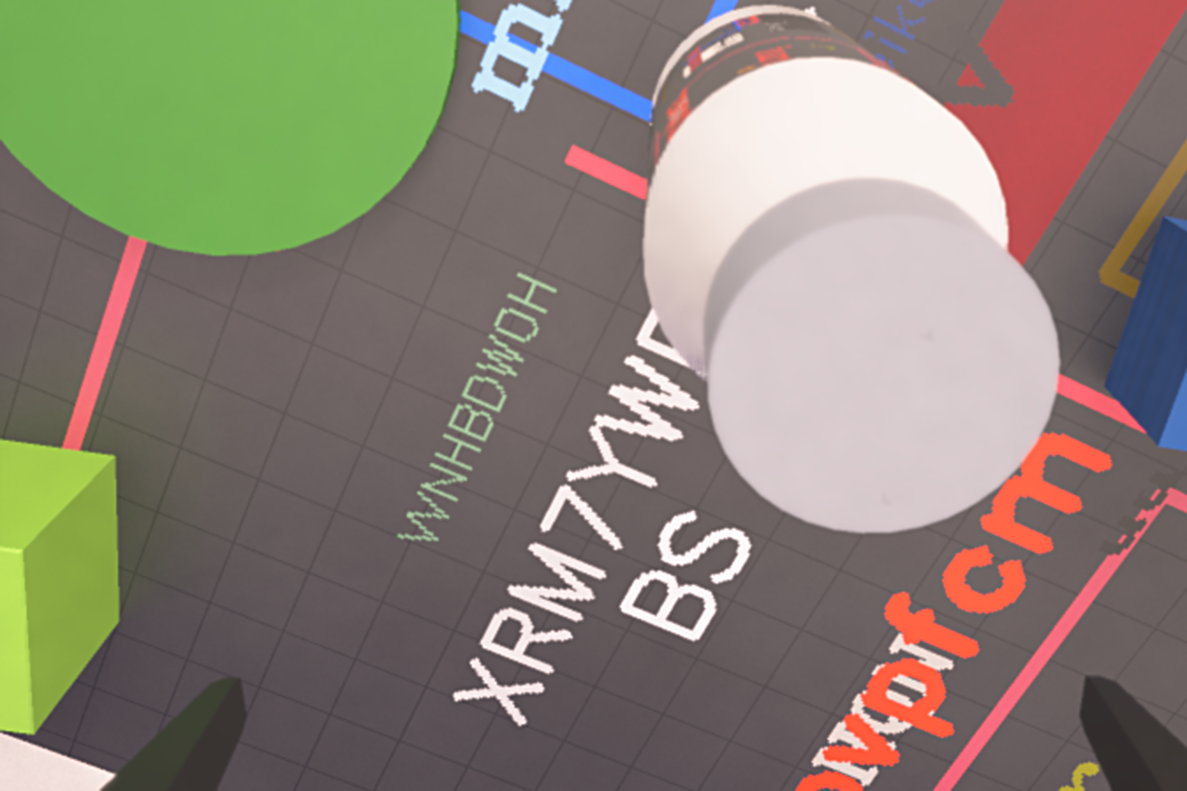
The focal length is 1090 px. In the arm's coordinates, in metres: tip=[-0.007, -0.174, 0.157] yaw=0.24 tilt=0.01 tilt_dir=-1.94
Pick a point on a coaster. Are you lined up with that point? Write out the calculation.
Coaster: at (222, 30)
Where the gripper would land: (660, 328)
Offset right in the image ~ -0.079 m
Offset up in the image ~ 0.060 m
Image right, in the arm's axes = (cos(yaw), sin(yaw)) = (cos(0.24), sin(0.24)) = (0.971, 0.238)
Image up, in the arm's axes = (-sin(yaw), cos(yaw)) = (-0.238, 0.971)
Move = offset right * image right + offset up * image up = -0.079 * (0.971, 0.238) + 0.060 * (-0.238, 0.971) = (-0.091, 0.039) m
Goal = tip + move = (-0.007, -0.174) + (-0.091, 0.039) = (-0.098, -0.135) m
Distance to move = sqrt((-0.091)**2 + 0.039**2) = 0.099 m
Lined up (within 0.02 m)? 0.099 >= 0.02, so no
